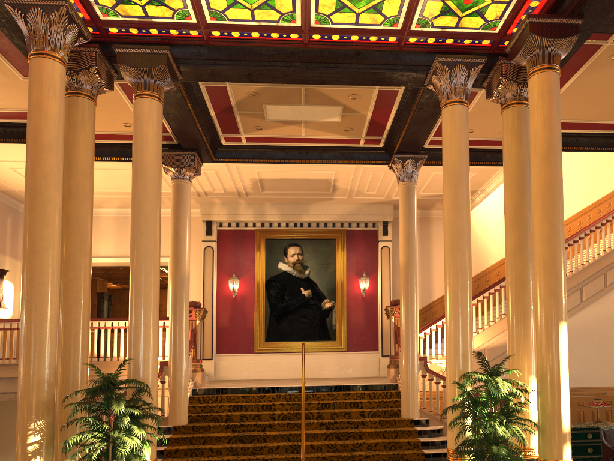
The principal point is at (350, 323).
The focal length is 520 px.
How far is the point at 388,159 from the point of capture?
34.0 ft

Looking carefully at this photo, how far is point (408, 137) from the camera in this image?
9.09 metres

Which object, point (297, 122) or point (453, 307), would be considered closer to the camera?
point (453, 307)

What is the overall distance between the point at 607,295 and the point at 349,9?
335 inches

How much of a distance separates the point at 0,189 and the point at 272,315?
7286mm

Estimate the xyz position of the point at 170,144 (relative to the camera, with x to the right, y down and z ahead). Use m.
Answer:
(-3.42, -3.38, 9.89)

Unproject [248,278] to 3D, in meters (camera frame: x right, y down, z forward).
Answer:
(-2.78, -1.24, 14.46)

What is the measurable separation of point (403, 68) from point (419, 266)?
8.44 m

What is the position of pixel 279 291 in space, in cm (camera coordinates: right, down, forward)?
(-191, -89, 1449)

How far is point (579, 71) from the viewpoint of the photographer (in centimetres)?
761

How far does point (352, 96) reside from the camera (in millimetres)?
8260

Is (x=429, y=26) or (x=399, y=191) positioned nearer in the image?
(x=429, y=26)

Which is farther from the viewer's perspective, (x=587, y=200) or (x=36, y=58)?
(x=587, y=200)

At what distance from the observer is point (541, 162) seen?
19.5 ft

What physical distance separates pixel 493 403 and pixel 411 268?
4.53 metres

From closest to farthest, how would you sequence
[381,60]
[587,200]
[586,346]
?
[381,60], [586,346], [587,200]

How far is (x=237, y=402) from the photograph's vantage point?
10.2 meters

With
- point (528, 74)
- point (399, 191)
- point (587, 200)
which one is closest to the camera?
point (528, 74)

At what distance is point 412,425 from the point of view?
31.4 ft

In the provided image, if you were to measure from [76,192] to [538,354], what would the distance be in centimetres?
581

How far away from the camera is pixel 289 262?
14.6m

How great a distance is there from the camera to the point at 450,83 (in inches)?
265

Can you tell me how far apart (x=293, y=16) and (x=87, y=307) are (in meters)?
4.26
